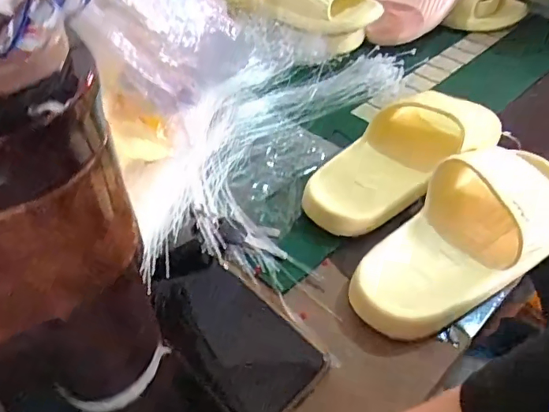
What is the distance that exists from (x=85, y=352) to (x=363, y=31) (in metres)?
0.516

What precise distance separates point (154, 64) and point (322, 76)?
0.293 metres

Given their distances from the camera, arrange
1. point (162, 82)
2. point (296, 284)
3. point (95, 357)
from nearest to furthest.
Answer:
point (95, 357), point (162, 82), point (296, 284)

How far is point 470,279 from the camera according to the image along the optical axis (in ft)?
1.290

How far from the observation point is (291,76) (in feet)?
1.990

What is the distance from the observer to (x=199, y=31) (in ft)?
1.131

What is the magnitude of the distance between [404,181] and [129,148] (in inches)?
10.15

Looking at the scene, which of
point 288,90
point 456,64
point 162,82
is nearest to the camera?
point 162,82

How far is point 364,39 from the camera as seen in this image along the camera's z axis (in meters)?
0.654

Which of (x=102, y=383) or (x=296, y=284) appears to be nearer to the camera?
(x=102, y=383)

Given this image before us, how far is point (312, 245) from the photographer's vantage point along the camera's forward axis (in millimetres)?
429

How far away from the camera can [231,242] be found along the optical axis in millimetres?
417

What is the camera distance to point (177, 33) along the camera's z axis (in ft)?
1.081

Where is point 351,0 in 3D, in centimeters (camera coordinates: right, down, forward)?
(10.2, -27.3, 64.9)

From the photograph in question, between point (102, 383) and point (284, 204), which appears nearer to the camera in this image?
point (102, 383)

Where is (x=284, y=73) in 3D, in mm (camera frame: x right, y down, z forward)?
(12, -165, 609)

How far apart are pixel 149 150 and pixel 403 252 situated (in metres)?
0.239

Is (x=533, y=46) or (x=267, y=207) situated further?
(x=533, y=46)

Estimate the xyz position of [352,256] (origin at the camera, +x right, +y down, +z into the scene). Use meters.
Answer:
(0.068, 0.044, 0.421)

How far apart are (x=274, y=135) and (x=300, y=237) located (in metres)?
0.141

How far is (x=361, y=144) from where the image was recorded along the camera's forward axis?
486 millimetres

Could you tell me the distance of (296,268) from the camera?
1.351 feet

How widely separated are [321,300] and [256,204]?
112 mm
